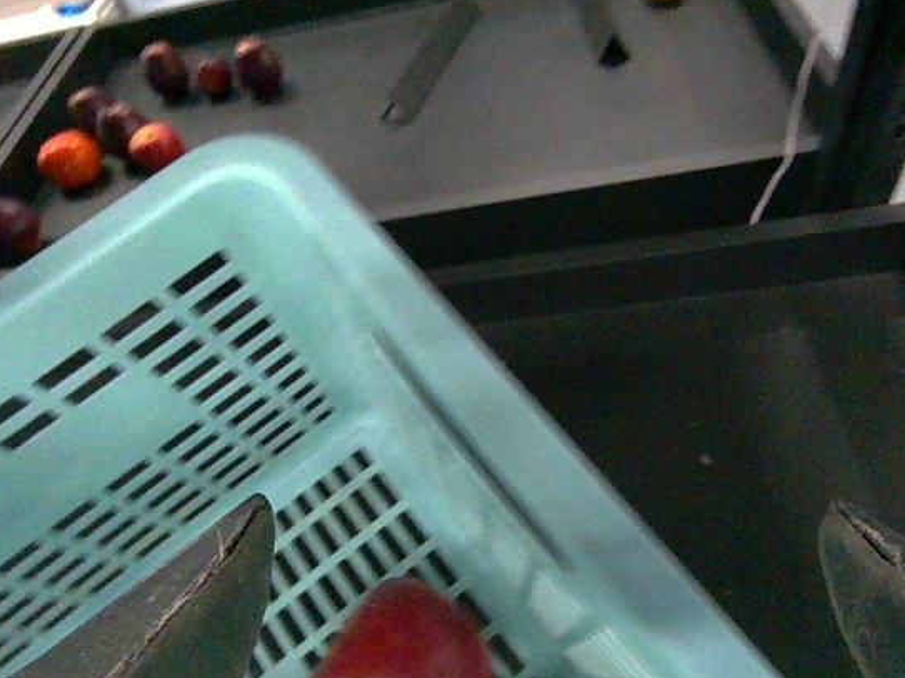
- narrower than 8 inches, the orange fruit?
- yes
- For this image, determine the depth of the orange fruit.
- 39.5 inches
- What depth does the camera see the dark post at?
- 21.4 inches
